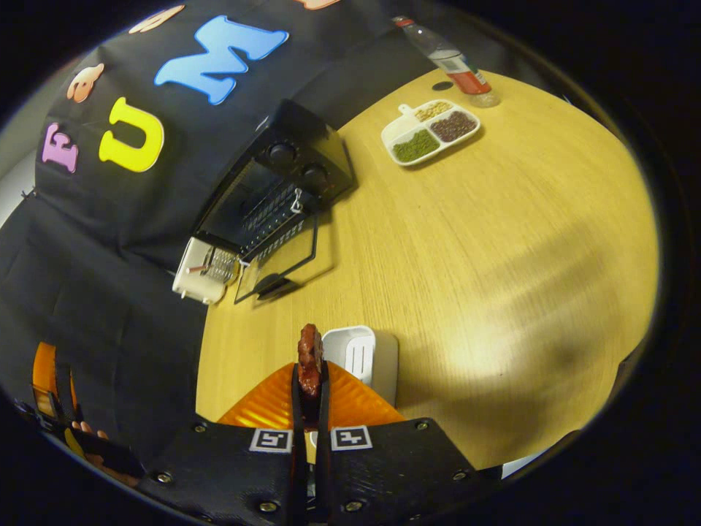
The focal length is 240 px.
Input: Estimate depth: point (x=448, y=215). A rough figure will do.
Output: 24 centimeters
Input: distance camera point (x=418, y=351)
A rough figure will do.
Output: 20 centimeters
Input: Is point (x=331, y=275) more in the foreground than point (x=150, y=198)?
Output: Yes
Input: How far back from the lens is point (x=261, y=102)? A rough figure will do.
Output: 45 centimeters
Input: Tell me the distance from the viewpoint to point (x=175, y=341). A rough figure will do.
Output: 96 centimeters
Input: What depth does the camera see point (x=366, y=362) at? A rough figure will do.
Output: 22 centimeters
Input: distance point (x=261, y=102) and point (x=175, y=341)
A rough figure will do.
Output: 135 centimeters
